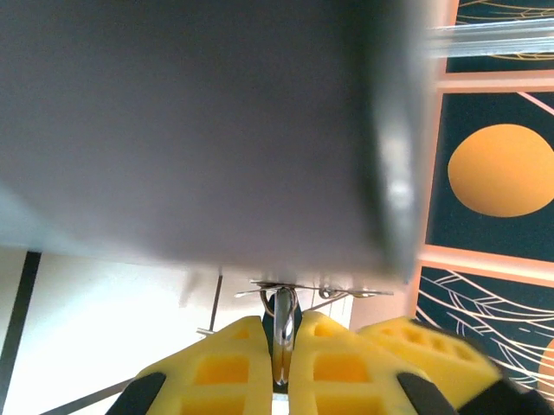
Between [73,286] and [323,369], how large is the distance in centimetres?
7.7

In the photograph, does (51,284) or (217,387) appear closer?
(217,387)

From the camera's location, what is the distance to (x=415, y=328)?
6.08 inches

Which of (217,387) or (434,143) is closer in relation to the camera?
(217,387)

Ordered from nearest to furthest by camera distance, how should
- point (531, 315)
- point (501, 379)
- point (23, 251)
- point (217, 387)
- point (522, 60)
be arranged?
point (217, 387) → point (23, 251) → point (501, 379) → point (531, 315) → point (522, 60)

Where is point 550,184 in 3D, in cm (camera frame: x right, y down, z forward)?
(48.4, -4.4, 59.5)

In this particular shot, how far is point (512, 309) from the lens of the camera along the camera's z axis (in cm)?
58.5

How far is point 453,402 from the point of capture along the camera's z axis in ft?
0.469

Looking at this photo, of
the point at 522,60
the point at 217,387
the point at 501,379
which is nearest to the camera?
the point at 217,387

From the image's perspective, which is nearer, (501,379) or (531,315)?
(501,379)

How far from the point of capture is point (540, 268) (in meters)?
0.581

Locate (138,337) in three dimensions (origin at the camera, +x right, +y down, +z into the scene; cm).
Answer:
(-5.2, 4.9, 13.0)

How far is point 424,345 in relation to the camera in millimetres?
146

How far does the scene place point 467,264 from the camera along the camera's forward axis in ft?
2.037

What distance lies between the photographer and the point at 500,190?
2.038 ft

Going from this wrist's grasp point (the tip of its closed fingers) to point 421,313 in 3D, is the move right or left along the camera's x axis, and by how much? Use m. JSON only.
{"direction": "right", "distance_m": 0.272}

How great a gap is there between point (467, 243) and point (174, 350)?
2.036 ft

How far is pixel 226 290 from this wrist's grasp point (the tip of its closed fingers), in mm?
99

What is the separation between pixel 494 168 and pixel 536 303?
245 millimetres

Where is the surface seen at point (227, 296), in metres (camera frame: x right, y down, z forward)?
(-0.027, 0.048, 0.189)

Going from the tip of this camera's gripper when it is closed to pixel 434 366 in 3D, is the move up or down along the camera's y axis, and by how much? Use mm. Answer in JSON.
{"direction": "down", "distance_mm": 31}

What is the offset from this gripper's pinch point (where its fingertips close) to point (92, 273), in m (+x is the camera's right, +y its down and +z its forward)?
(-0.059, -0.014, 0.013)

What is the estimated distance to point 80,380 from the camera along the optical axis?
108 millimetres

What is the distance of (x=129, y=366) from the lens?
12.7 centimetres

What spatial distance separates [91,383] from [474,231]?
26.33 inches

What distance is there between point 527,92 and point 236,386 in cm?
78.4

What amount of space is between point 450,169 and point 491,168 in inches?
2.71
